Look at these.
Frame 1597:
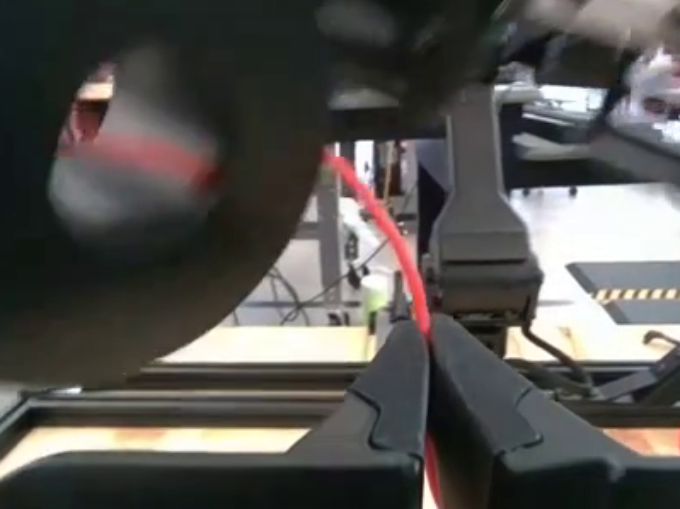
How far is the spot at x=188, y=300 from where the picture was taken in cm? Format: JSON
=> {"result_cm": 8.4}
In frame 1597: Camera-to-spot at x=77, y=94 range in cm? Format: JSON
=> {"result_cm": 6.1}
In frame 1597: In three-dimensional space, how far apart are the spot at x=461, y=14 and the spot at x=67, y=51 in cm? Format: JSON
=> {"result_cm": 7.8}
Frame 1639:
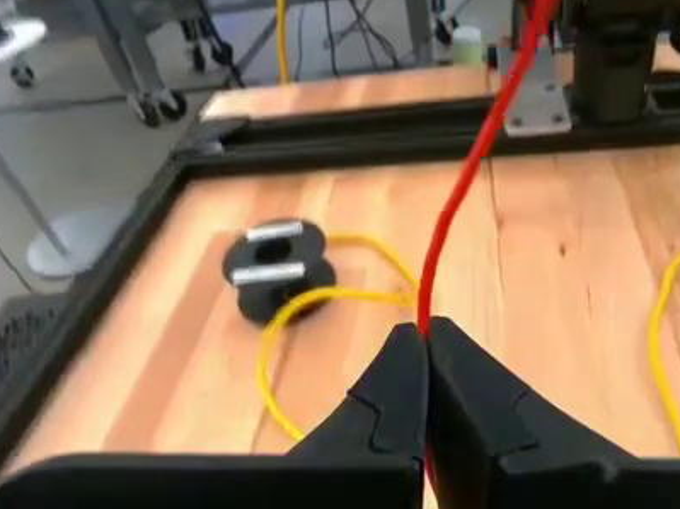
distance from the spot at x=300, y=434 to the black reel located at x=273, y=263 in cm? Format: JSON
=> {"result_cm": 10.7}
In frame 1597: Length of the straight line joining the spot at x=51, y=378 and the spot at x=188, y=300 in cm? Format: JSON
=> {"result_cm": 2.0}
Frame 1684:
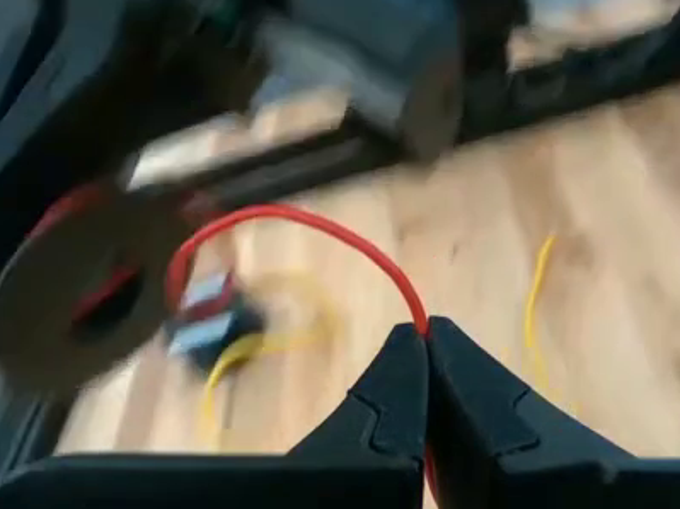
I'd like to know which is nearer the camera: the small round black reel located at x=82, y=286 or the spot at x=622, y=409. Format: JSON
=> {"result": "small round black reel located at x=82, y=286"}
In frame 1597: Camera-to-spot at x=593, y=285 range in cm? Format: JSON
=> {"result_cm": 239.5}
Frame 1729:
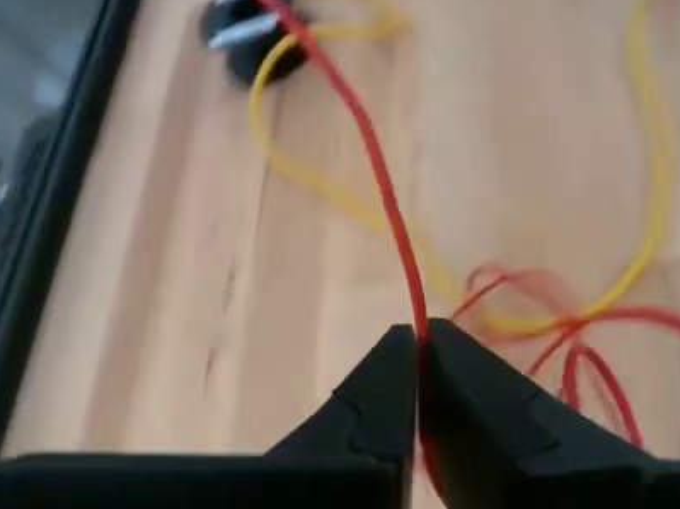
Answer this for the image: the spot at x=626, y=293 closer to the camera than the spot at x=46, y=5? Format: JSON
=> {"result": true}
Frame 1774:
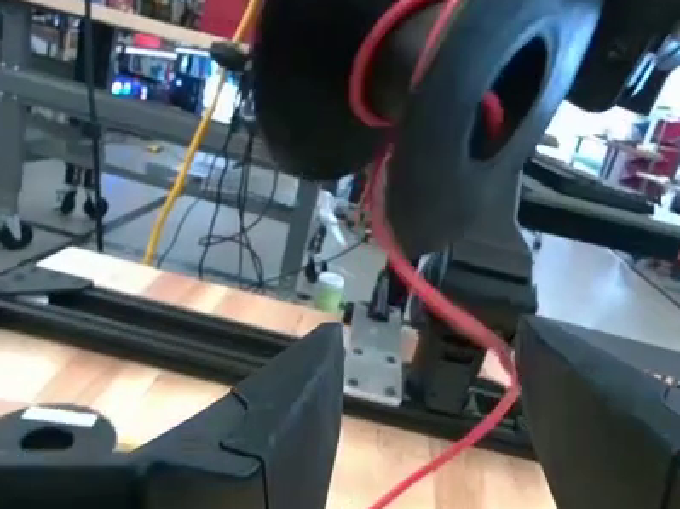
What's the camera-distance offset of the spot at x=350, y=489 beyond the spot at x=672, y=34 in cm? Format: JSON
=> {"result_cm": 21.8}
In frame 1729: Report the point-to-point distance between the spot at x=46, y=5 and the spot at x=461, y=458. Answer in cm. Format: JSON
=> {"result_cm": 239.2}
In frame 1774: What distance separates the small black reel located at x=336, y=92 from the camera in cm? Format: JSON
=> {"result_cm": 10.7}
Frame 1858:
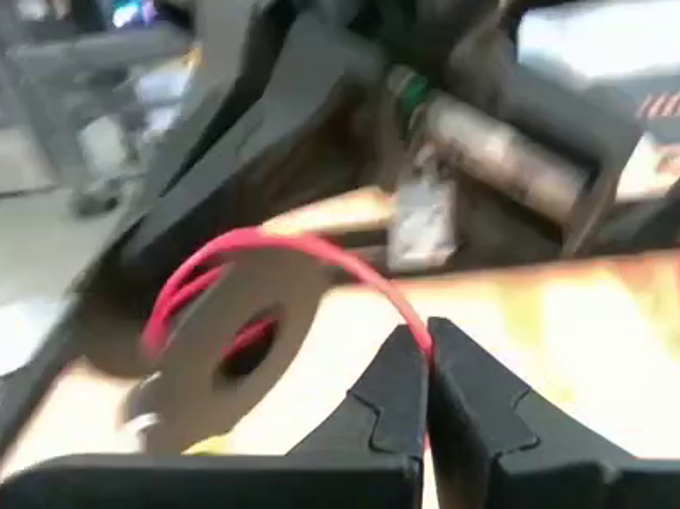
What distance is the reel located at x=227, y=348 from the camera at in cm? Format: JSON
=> {"result_cm": 15.3}
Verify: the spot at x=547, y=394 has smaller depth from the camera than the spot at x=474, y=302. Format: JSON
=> {"result": true}
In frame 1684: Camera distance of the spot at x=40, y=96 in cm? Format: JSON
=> {"result_cm": 14.0}
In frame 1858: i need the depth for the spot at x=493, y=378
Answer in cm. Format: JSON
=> {"result_cm": 7.6}
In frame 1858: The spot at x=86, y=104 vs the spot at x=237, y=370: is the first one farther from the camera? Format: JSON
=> {"result": true}
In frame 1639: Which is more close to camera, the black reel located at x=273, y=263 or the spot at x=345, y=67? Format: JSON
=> {"result": "black reel located at x=273, y=263"}
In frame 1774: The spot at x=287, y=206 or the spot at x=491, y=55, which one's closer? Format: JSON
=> {"result": "spot at x=491, y=55"}
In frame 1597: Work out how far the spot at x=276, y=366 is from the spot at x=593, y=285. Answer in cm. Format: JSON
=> {"result_cm": 223.9}
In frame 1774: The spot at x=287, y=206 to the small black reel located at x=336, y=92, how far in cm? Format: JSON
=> {"result_cm": 194.8}
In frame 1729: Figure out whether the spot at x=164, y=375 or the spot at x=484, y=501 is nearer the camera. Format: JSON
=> {"result": "spot at x=484, y=501"}
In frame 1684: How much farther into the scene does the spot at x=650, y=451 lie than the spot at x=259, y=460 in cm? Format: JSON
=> {"result_cm": 22.3}
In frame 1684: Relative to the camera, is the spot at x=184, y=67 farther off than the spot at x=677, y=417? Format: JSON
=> {"result": false}
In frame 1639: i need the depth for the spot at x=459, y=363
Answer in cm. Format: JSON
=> {"result_cm": 8.1}
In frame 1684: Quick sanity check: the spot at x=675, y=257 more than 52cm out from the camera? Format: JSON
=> {"result": false}
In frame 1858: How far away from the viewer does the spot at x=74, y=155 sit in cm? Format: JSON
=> {"result_cm": 231.1}
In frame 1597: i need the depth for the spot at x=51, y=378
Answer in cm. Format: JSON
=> {"result_cm": 7.4}
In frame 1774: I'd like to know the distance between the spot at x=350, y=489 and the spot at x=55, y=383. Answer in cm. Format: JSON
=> {"result_cm": 21.9}
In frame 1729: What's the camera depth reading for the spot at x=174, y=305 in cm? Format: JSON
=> {"result_cm": 30.7}
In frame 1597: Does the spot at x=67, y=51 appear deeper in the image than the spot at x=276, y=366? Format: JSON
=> {"result": false}
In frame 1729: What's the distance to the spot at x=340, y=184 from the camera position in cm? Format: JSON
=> {"result_cm": 30.0}
